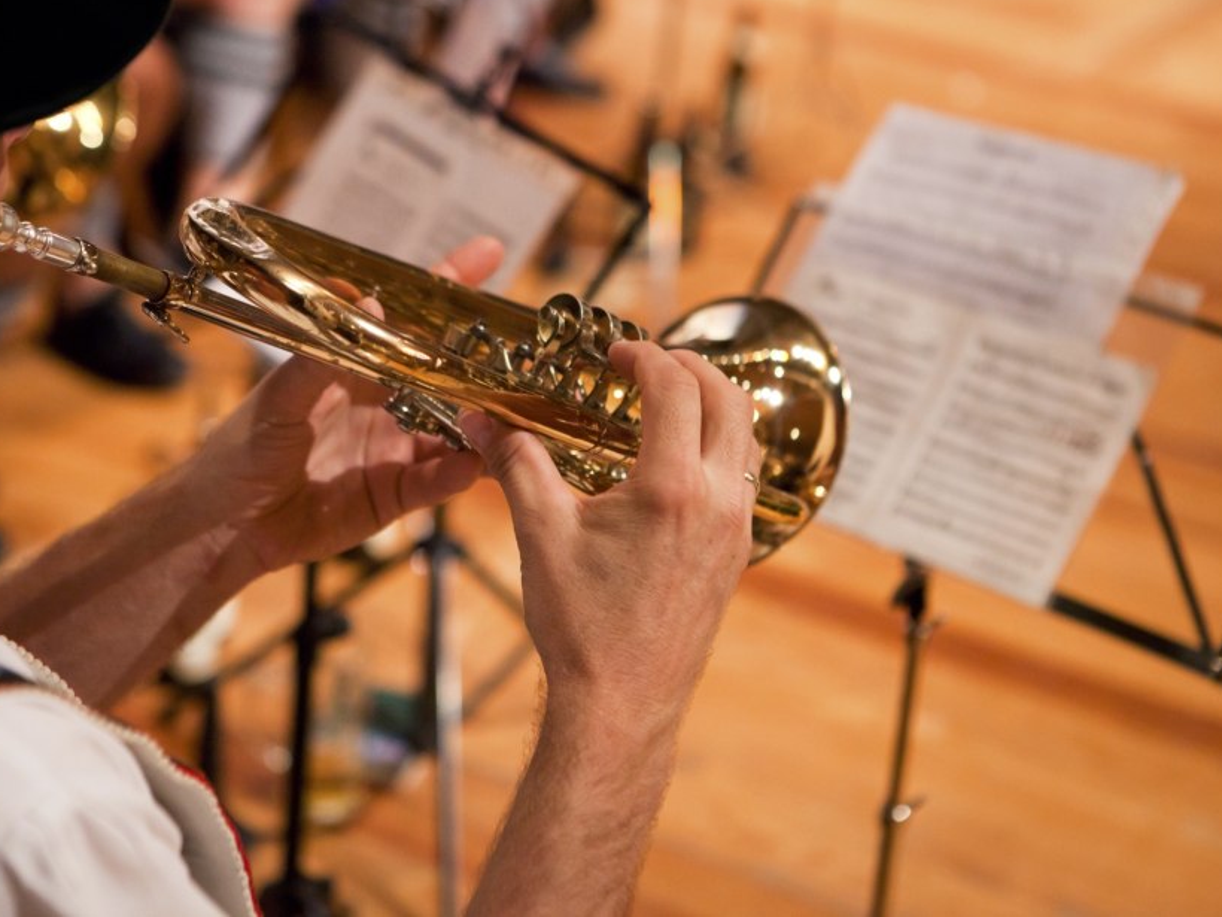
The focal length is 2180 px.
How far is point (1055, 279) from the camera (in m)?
1.39
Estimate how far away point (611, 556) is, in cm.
104.7
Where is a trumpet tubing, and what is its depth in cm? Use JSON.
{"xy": [485, 348], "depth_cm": 121.3}
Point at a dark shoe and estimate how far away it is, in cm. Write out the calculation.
Pixel: (115, 346)
Opposite edges: (54, 321), (184, 375)
Apparent size = √((184 − 54)² + (375 − 321)²) = 141 px
Actual size ≈ 16.1 cm
Depth = focal length × actual size ÷ apparent size = 2180 × 16.1 ÷ 141 = 248.9 cm
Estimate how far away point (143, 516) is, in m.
1.24
